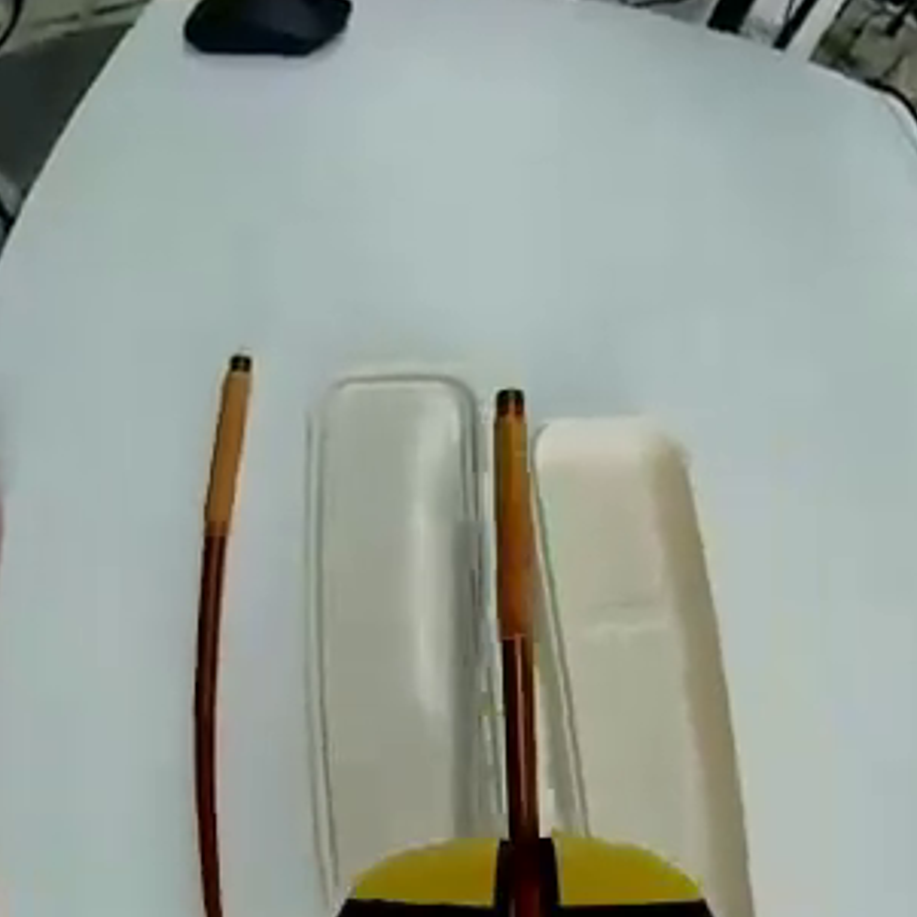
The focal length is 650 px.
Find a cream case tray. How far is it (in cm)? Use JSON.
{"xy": [653, 647], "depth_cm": 20.1}
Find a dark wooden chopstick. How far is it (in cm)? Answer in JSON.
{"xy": [510, 601], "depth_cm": 13.2}
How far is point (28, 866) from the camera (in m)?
0.148
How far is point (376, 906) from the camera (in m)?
0.080
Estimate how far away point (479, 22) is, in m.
0.296
